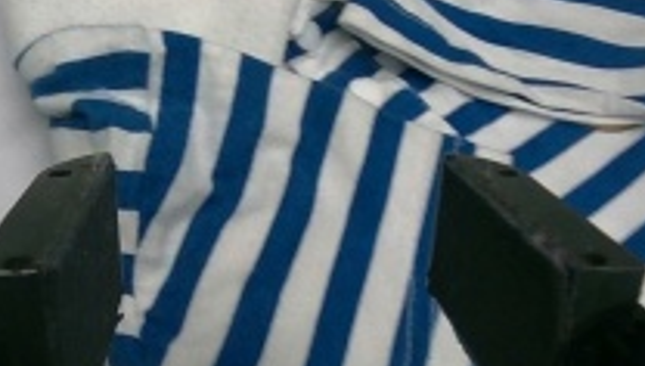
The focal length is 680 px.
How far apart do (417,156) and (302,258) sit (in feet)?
0.143

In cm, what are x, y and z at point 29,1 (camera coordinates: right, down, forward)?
(-7.4, -4.6, 16.7)

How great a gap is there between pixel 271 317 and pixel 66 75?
7.4 cm

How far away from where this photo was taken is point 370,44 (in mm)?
204

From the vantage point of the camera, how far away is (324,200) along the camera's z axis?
16.9cm

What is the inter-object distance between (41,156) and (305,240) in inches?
2.75

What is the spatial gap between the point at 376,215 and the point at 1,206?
92 mm

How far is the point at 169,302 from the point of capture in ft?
0.468

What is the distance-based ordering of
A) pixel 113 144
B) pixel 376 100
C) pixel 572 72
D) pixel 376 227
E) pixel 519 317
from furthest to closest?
pixel 572 72
pixel 376 100
pixel 376 227
pixel 113 144
pixel 519 317

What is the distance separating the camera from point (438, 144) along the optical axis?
18.2 cm

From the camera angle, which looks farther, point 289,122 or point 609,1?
point 609,1

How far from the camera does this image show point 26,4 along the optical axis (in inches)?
6.56

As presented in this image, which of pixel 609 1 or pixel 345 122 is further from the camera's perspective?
pixel 609 1

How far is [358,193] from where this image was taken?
173 mm

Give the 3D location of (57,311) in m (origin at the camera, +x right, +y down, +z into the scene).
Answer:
(-0.030, 0.015, 0.073)

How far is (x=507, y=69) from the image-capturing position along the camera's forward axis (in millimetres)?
210

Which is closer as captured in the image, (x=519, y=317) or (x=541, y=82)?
(x=519, y=317)

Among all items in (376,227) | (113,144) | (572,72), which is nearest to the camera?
(113,144)

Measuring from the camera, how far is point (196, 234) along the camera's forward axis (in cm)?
15.3

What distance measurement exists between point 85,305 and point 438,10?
15.7 centimetres

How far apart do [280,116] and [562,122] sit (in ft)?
0.290

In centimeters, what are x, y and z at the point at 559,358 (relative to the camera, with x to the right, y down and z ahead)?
(2.8, 2.1, 8.2)

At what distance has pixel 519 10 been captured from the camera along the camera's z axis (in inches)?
8.59
